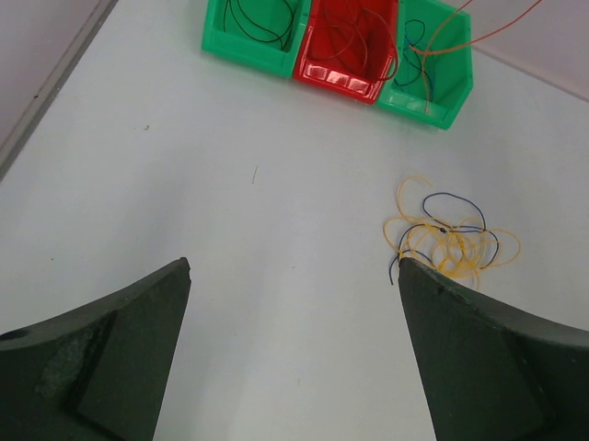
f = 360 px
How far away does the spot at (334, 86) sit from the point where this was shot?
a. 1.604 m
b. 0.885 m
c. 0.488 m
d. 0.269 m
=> c
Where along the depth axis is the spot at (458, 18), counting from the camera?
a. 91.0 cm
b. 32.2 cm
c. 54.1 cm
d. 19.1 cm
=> c
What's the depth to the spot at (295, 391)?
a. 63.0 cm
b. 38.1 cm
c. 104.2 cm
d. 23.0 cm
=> b
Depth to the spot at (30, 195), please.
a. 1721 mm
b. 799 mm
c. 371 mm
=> c
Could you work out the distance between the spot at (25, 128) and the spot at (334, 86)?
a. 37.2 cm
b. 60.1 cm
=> a
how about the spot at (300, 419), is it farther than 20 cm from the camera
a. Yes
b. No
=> a
